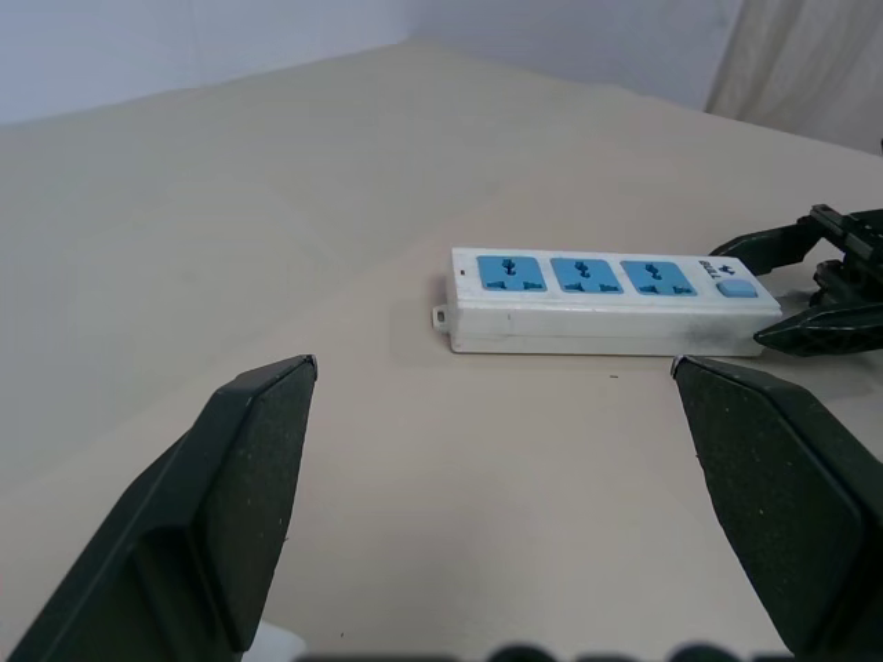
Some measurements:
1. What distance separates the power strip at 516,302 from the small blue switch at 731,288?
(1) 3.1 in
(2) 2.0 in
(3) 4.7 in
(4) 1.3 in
(3)
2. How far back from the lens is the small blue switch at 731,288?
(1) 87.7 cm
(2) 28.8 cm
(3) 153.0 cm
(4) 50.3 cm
(2)
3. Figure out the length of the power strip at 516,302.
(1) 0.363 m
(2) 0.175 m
(2)
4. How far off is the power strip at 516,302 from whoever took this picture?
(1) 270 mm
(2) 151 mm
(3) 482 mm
(1)
